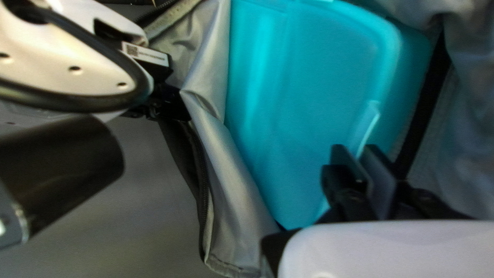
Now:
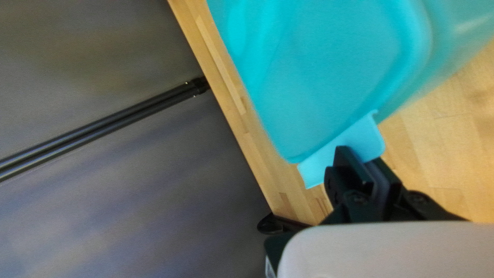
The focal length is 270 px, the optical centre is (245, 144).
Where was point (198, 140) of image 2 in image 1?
out of view
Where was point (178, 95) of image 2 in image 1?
out of view
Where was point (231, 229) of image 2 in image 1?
out of view
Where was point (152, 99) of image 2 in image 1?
out of view
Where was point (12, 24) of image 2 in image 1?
[62, 232]
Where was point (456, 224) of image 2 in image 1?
on the gripper
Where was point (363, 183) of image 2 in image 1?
on the gripper
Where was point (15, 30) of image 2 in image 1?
[63, 239]
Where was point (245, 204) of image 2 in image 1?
out of view
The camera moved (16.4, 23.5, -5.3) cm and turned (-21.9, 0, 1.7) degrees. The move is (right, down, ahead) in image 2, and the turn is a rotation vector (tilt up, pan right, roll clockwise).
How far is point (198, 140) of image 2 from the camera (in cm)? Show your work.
Same point in image 1: out of view, so can't triangulate
Depth by eye ≈ 71.2 cm
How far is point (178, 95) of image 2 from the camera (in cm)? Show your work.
Same point in image 1: out of view, so can't triangulate
Depth by eye ≈ 70.2 cm
